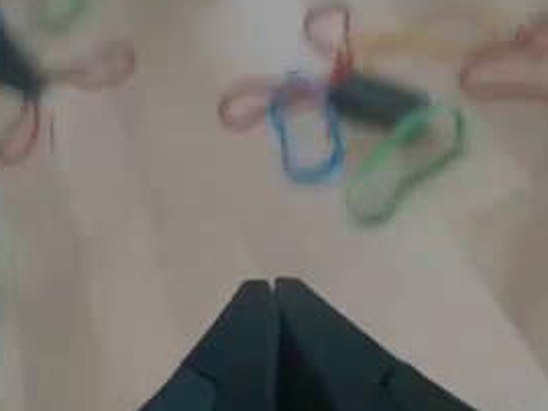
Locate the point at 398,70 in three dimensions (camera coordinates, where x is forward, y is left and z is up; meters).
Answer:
(0.407, -0.073, 0.081)

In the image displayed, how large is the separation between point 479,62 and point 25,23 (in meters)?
0.38

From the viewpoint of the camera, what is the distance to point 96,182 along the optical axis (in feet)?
1.38

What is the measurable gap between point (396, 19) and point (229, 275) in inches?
7.98

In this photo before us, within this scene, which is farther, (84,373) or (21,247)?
(21,247)

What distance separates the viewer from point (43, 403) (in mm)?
337

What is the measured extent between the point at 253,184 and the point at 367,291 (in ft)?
0.32

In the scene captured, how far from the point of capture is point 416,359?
11.91 inches

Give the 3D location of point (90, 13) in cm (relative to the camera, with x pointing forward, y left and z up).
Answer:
(53.6, 15.3, 16.0)

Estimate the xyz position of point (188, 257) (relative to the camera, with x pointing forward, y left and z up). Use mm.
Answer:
(368, 49, -29)

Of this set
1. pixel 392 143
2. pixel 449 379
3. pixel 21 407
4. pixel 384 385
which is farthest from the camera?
pixel 392 143

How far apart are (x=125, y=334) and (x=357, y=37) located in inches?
9.33

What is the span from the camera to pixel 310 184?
1.232 feet

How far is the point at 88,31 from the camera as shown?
0.52 meters

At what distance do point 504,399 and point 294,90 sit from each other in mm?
221

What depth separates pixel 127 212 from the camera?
0.40 meters

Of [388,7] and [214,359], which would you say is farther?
[388,7]

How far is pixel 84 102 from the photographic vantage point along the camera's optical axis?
47.2 centimetres

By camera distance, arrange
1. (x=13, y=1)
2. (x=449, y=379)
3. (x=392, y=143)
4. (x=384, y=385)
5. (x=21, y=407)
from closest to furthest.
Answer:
1. (x=384, y=385)
2. (x=449, y=379)
3. (x=21, y=407)
4. (x=392, y=143)
5. (x=13, y=1)

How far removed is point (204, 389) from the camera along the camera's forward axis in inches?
2.68

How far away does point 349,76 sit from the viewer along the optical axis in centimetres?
39.5

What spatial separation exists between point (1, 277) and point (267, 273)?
0.17 metres

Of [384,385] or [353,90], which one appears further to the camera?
[353,90]
